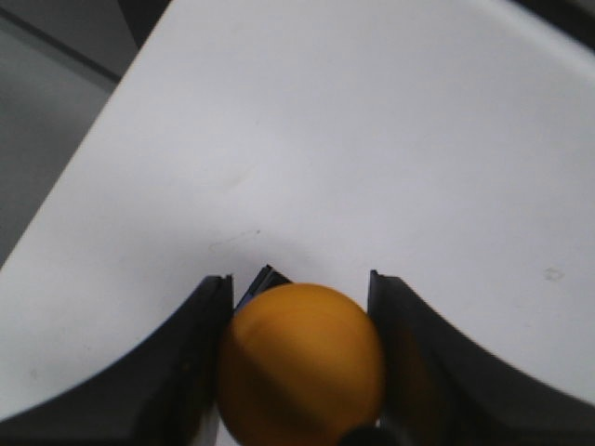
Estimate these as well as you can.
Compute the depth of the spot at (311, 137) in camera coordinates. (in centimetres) Around 22.9 centimetres.
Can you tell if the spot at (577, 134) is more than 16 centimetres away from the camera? Yes.
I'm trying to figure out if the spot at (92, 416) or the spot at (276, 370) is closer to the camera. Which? The spot at (92, 416).
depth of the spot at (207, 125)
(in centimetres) Around 22.3 centimetres.
